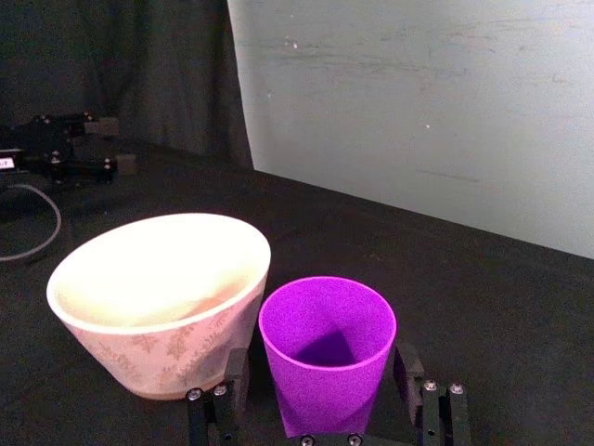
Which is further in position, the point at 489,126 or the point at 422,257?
the point at 489,126

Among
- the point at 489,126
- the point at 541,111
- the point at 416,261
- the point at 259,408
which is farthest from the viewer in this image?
the point at 489,126

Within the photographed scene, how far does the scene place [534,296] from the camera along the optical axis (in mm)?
310

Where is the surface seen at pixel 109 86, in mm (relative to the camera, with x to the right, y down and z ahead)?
(-411, -301, 800)

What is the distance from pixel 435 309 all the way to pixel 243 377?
0.681 feet

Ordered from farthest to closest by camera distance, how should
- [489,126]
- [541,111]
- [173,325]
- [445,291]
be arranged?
[489,126], [541,111], [445,291], [173,325]

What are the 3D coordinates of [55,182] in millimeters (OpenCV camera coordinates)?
(-226, -38, 340)

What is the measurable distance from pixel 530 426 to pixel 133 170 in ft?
1.26

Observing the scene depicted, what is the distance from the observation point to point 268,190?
531mm

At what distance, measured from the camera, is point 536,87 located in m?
0.57

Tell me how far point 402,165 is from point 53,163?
0.62 meters

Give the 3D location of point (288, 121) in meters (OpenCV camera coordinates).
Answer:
(-0.020, -0.251, 0.897)

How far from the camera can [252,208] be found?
0.48m

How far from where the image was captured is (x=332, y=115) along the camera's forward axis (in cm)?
81.3

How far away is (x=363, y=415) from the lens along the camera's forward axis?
0.551 ft

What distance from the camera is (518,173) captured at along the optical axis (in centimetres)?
62.8

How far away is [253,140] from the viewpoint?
1.00 meters

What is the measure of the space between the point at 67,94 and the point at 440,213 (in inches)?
31.82

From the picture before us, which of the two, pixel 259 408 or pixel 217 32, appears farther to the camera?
pixel 217 32

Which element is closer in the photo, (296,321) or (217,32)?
(296,321)

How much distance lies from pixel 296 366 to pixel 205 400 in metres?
0.04

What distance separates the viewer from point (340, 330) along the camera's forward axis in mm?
205

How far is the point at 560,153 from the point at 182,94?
0.77 meters
